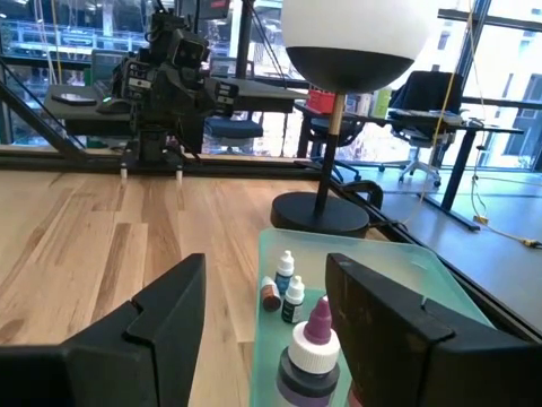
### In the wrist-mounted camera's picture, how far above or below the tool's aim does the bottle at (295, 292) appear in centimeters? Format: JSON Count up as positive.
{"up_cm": -14.6}

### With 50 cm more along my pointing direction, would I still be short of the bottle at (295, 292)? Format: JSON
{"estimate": false}

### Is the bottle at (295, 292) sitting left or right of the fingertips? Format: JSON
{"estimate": "right"}

